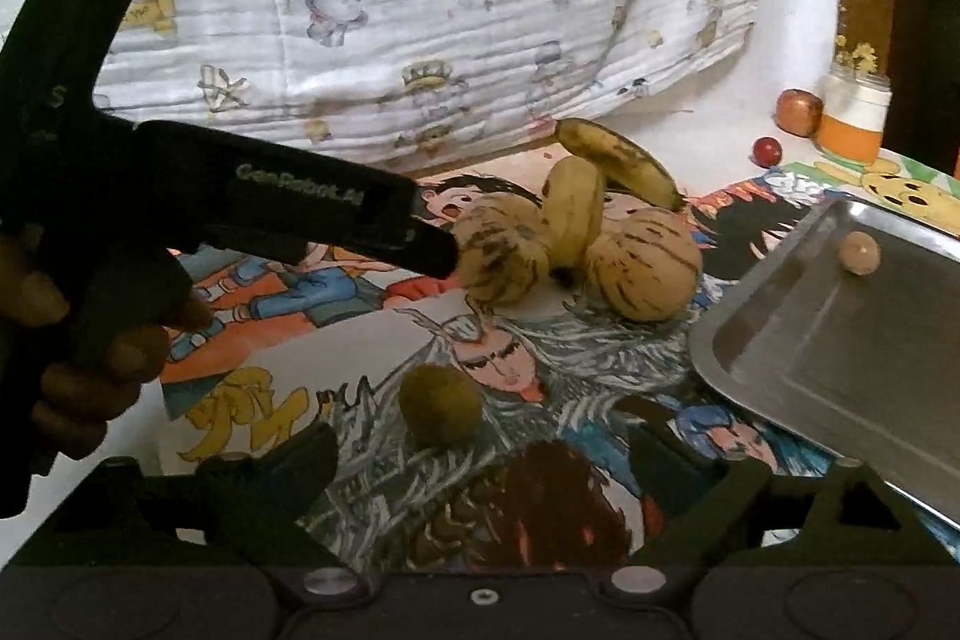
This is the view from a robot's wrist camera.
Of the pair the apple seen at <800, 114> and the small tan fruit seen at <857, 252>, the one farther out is the apple.
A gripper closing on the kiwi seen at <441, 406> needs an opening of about 2.9 cm.
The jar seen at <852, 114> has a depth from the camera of 45.4 cm.
